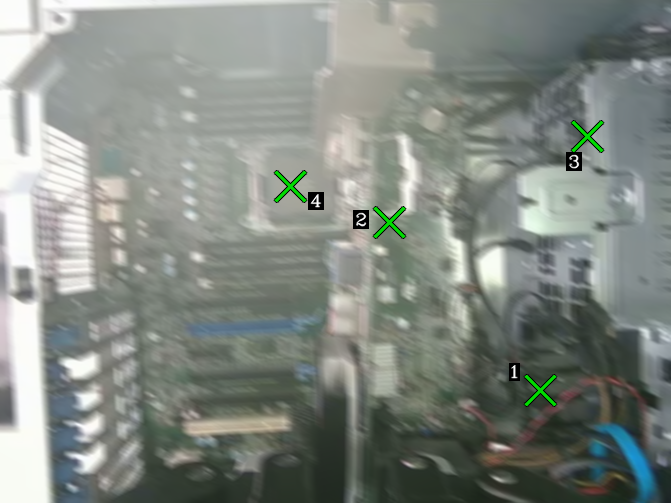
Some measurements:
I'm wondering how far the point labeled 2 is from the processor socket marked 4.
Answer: 3.4 in
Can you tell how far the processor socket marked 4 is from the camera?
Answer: 16.6 in
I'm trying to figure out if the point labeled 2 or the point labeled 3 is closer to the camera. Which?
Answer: The point labeled 3
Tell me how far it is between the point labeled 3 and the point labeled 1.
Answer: 7.9 in
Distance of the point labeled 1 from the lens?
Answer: 16.3 in
